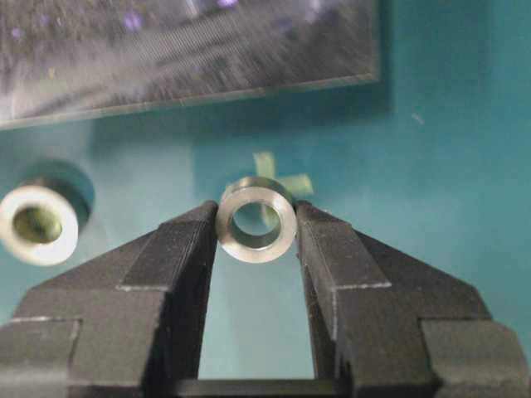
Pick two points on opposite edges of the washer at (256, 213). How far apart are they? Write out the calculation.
Real size ≈ 2.5 cm
Edge pixels: (256, 177), (256, 263)
Size in pixels = 263 - 177 = 86 px
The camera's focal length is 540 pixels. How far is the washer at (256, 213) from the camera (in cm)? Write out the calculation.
Distance = focal length × real size / size in pixels = 540 × 2.5 / 86 = 15.7 cm
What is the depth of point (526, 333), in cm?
19.9
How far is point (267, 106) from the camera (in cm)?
16.3
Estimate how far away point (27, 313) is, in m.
0.08
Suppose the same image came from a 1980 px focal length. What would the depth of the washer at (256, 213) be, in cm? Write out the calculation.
Distance = focal length × real size / size in pixels = 1980 × 2.5 / 86 = 57.6 cm
